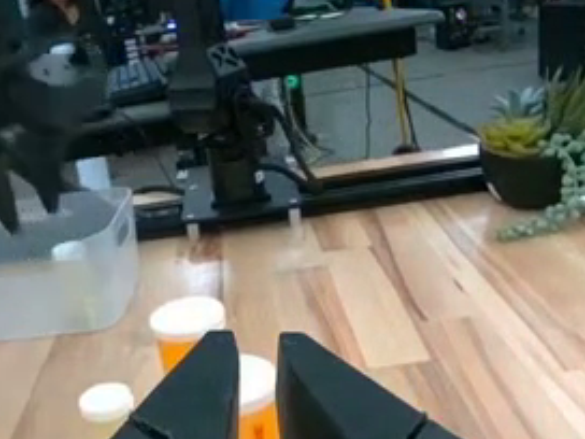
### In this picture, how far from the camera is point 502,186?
Approx. 28.0 in.

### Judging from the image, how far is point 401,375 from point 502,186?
Approx. 12.4 in.

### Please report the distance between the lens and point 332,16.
Approx. 57.9 in.

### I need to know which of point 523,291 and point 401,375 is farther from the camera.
Point 523,291.

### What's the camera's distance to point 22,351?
Approx. 21.1 in.

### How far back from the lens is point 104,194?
Approx. 25.7 in.

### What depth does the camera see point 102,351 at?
Approx. 20.7 in.

